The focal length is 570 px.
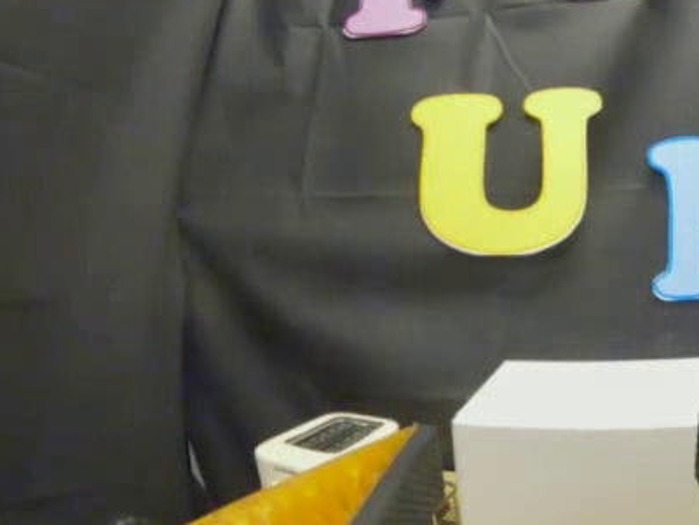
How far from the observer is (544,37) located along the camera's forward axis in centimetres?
93.9

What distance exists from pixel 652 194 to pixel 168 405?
1.032 metres

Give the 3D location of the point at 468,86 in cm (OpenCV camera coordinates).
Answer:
(21.3, -37.6, 98.4)

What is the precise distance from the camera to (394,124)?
1025 millimetres

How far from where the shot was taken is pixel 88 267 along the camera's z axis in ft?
3.092

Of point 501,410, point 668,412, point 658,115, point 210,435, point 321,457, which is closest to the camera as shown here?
point 668,412

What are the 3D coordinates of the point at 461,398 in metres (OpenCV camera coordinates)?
(0.181, 0.275, 0.952)

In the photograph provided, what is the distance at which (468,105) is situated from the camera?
968 mm

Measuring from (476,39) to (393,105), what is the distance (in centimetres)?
22.8

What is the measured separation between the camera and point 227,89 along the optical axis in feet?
3.785

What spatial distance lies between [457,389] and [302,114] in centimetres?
67.4

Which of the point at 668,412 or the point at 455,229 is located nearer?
the point at 668,412

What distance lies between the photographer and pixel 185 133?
3.801 feet

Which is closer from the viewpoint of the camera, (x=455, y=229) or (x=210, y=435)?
(x=455, y=229)

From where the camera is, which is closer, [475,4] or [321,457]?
[321,457]

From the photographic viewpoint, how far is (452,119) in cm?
97.5

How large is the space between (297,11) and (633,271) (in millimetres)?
960

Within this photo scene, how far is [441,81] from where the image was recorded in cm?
100.8

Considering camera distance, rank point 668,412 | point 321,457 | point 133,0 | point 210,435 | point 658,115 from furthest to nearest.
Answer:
1. point 210,435
2. point 133,0
3. point 658,115
4. point 321,457
5. point 668,412

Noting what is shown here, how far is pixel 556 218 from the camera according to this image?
2.907ft

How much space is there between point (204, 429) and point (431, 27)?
3.529 ft

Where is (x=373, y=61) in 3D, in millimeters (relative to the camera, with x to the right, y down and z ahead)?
(32, -457, 1074)

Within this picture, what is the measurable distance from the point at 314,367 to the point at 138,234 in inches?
17.22
